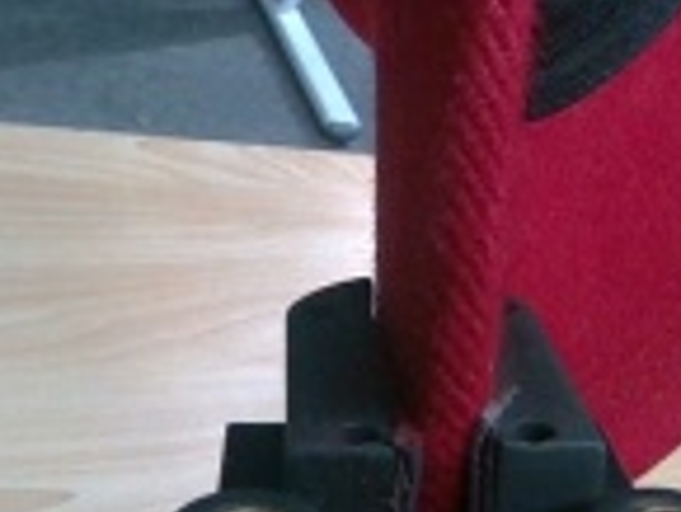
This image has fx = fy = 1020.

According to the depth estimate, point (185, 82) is 169 centimetres from the camera.
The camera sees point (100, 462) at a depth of 35 centimetres.
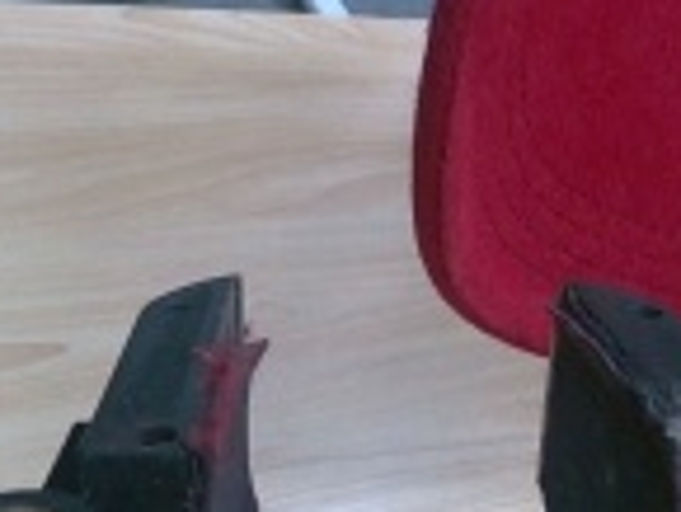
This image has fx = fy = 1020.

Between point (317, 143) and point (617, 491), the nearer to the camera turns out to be point (617, 491).
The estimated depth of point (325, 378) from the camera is 34 centimetres.
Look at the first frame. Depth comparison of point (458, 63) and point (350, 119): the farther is point (350, 119).
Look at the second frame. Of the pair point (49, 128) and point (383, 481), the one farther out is point (49, 128).
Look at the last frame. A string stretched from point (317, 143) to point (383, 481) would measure 17 centimetres.
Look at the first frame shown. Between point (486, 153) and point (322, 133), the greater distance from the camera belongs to point (322, 133).
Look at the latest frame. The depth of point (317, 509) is 30 centimetres.
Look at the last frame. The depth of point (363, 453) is 32 centimetres.
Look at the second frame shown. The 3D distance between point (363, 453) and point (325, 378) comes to 3 centimetres.
